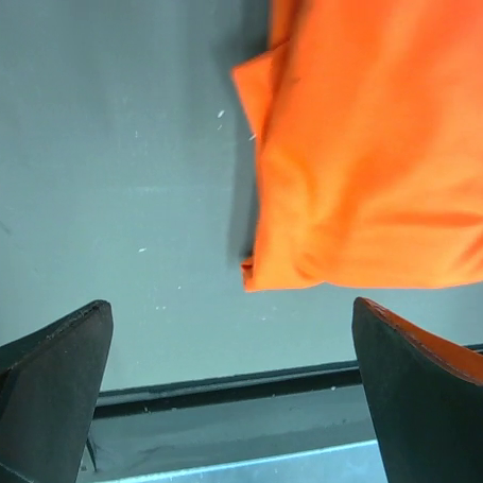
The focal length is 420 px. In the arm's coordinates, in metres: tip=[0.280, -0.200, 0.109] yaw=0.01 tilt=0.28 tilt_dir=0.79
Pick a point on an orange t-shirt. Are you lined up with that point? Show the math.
Orange t-shirt: at (402, 149)
Going straight down, the gripper lands at: (194, 180)
Error right in the image ≈ 0.094 m
Error up in the image ≈ 0.026 m
Image right, in the arm's axes = (cos(yaw), sin(yaw)) = (cos(0.01), sin(0.01)) = (1.000, 0.010)
Image up, in the arm's axes = (-sin(yaw), cos(yaw)) = (-0.010, 1.000)
Move = error right × image right + error up × image up = 0.094 × (1.000, 0.010) + 0.026 × (-0.010, 1.000) = (0.094, 0.027) m
New position = tip + move = (0.280, -0.200) + (0.094, 0.027) = (0.374, -0.173) m
Distance to move = √(0.094² + 0.027²) = 0.098 m
Lined up (within 0.02 m)? 0.098 ≥ 0.02, so no
